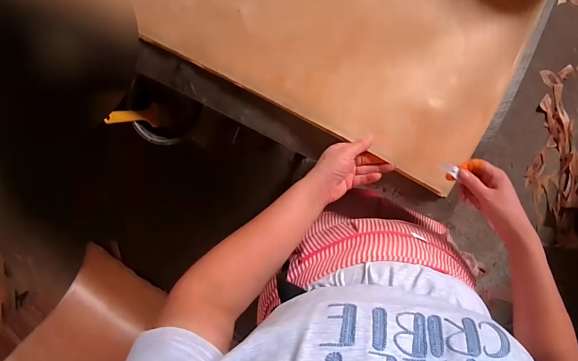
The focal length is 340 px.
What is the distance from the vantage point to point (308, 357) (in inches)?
7.72

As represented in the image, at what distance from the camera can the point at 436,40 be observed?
0.46m

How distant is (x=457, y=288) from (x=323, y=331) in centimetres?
19.0

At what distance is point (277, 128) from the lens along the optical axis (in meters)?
0.53

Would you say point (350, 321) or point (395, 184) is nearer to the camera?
point (350, 321)

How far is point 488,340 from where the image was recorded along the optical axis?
198 millimetres

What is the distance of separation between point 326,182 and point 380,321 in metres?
0.25

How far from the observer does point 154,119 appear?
2.071ft

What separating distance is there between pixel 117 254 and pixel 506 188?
1651mm

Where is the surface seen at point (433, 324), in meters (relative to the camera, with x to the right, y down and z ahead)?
(0.104, 0.107, 0.218)

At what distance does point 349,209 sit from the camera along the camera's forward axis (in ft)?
2.06

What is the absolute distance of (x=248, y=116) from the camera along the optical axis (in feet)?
1.75

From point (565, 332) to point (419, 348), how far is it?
271 millimetres

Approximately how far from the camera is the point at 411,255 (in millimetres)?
383

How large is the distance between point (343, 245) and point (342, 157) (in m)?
0.12

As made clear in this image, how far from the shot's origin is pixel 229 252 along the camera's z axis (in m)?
0.37

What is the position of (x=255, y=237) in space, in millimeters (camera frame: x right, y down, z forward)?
(-39, 65, 387)

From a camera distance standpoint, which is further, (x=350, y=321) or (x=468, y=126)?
(x=468, y=126)

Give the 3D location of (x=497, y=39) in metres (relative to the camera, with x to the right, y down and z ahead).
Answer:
(0.335, -0.238, 0.449)

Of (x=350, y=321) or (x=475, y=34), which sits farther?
(x=475, y=34)

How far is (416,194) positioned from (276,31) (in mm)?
344
